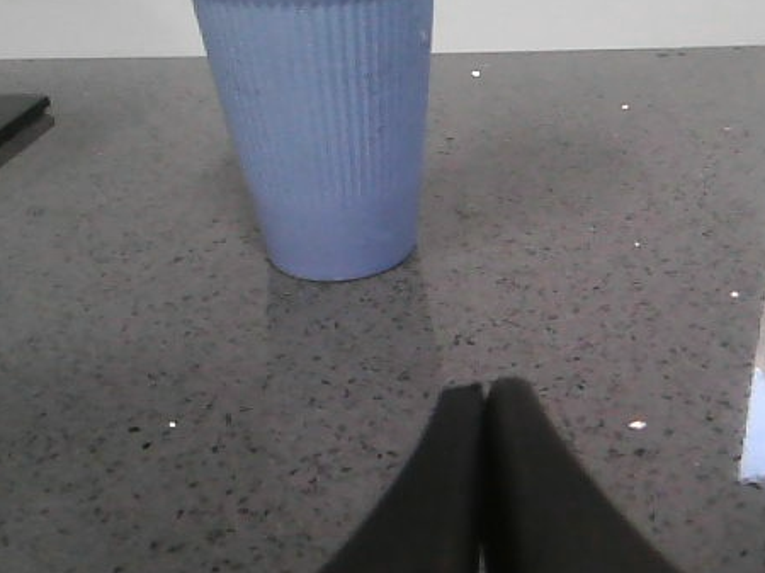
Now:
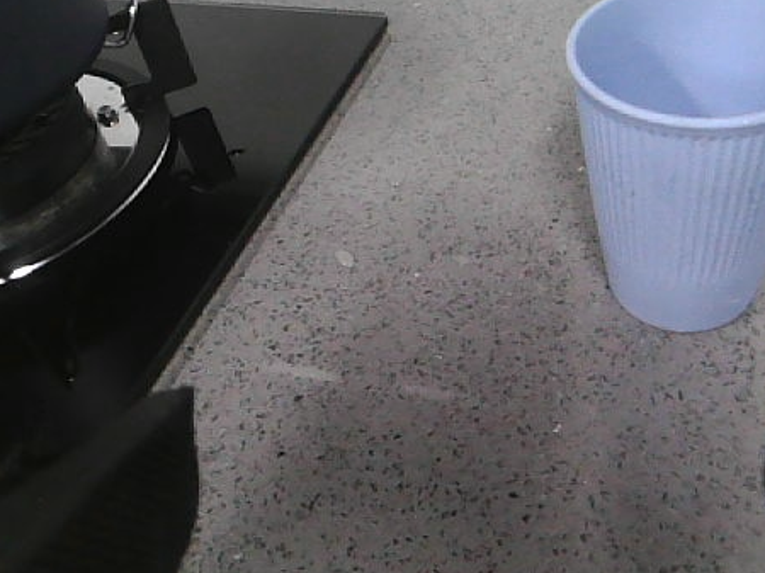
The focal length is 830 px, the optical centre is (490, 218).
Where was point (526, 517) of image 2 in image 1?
[146, 444]
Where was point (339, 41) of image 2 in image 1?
out of view
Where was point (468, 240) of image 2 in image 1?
[113, 244]
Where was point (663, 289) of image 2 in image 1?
[310, 220]
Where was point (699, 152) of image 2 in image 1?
[303, 16]
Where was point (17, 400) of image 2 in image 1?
out of view
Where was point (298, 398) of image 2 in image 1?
out of view
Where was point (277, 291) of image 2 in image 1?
out of view
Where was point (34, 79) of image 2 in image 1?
out of view
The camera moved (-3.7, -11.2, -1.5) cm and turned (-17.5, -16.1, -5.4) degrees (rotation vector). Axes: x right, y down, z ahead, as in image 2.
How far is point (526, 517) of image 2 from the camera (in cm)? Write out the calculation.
Match in image 1: (146, 444)
Lens distortion: small
With the camera's turn undone = (146, 444) rotated by (17.5, 16.1, 5.4) degrees = (398, 158)
Shift in y = 158 - 517 = -359 px
Pixels from centre = 158 - 218 = -60 px
Depth = (focal length × move down - pixels from centre × move ahead) / shift = (830 × (-11.2) - (-60) × (-1.5)) / (-359) = (-9296 - 90) / (-359) = -9386 / (-359) = 26.1 cm
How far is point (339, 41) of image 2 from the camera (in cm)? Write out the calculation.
Match in image 1: out of view, so can't triangulate
Depth ≈ 46.9 cm
